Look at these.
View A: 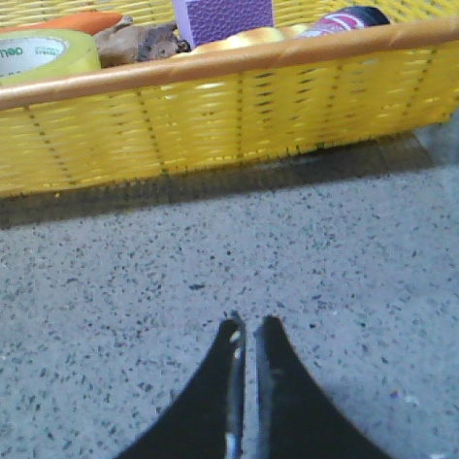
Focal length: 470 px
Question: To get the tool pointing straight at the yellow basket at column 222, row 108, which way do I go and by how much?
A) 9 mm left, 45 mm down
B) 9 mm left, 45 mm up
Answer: B

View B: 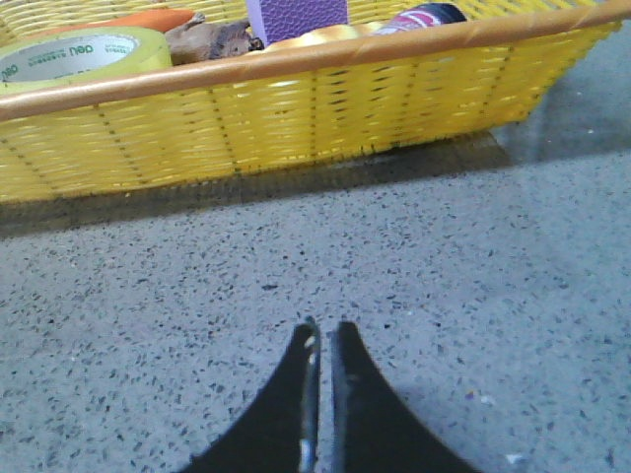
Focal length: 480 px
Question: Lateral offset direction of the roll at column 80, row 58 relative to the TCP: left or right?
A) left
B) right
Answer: A

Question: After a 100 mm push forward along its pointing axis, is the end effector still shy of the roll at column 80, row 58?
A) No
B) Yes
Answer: B

